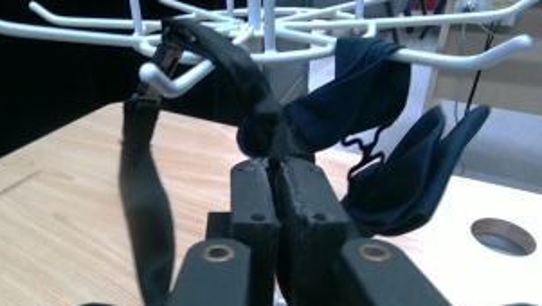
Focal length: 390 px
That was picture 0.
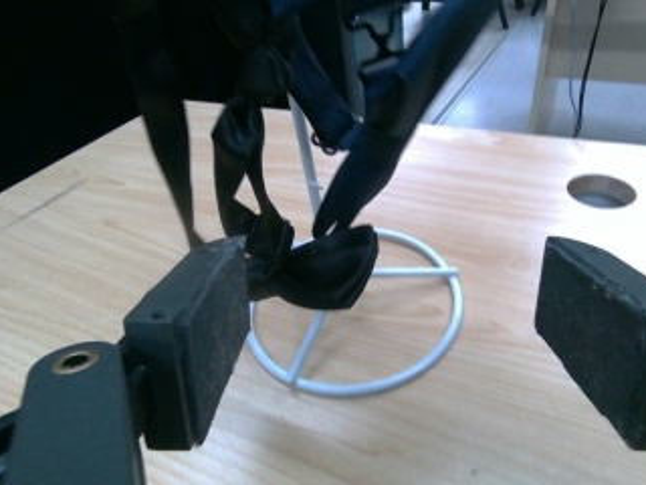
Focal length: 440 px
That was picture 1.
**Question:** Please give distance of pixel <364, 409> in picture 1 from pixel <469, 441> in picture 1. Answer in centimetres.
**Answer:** 5.3cm.

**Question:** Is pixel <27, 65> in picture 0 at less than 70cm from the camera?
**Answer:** No.

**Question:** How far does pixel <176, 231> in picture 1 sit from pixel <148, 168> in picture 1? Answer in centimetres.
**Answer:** 13.6cm.

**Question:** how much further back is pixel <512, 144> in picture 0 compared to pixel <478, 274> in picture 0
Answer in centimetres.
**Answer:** 147.3cm.

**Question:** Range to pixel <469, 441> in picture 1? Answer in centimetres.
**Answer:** 19.9cm.

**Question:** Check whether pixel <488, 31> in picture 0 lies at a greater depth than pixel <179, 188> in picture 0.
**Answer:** Yes.

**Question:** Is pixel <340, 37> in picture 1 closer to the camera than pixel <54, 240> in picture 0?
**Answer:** No.

